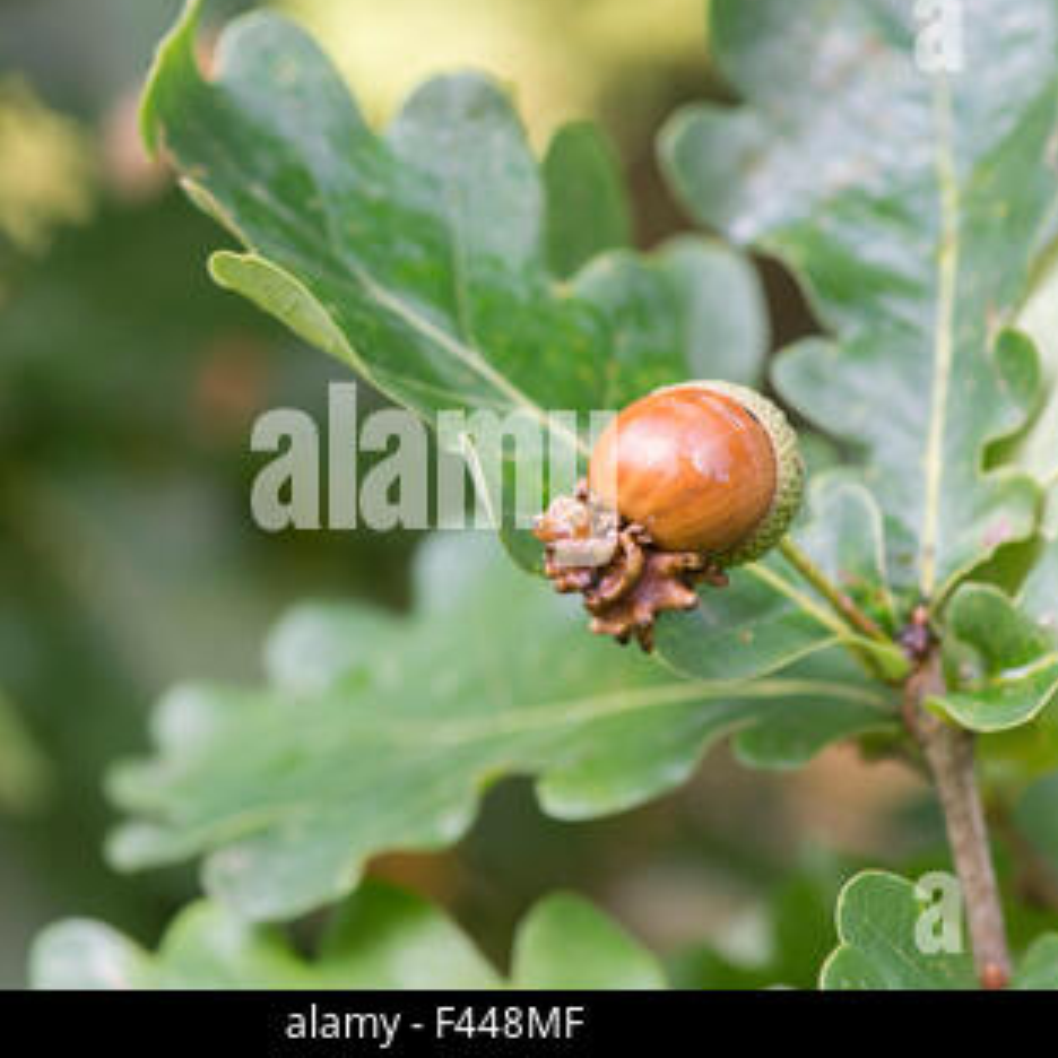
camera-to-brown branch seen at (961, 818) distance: 27.4cm
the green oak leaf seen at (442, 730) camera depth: 31.2cm
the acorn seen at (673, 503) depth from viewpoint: 24.7cm
